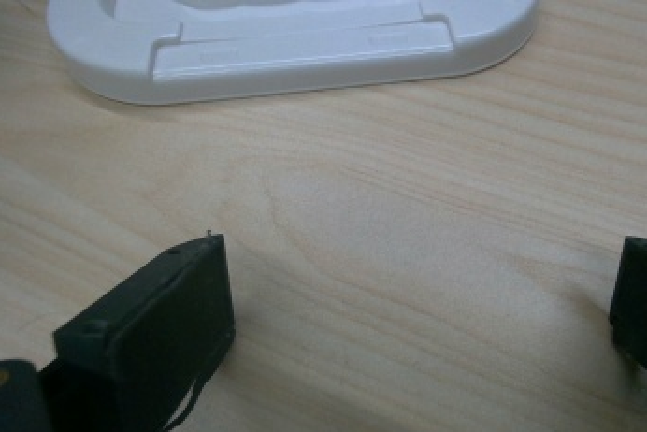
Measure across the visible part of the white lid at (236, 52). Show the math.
Real size: about 14.1 cm
Edges: (64, 52), (513, 52)
Apparent size = 513 - 64 = 449 px
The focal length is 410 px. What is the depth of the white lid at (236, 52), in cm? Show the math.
Depth = focal length * real size / apparent size = 410 * 14.1 / 449 = 12.9 cm
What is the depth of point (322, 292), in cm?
10.1
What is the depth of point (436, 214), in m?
0.11
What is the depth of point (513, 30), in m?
0.13
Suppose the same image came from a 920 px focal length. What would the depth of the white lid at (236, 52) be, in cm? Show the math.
Depth = focal length * real size / apparent size = 920 * 14.1 / 449 = 28.9 cm
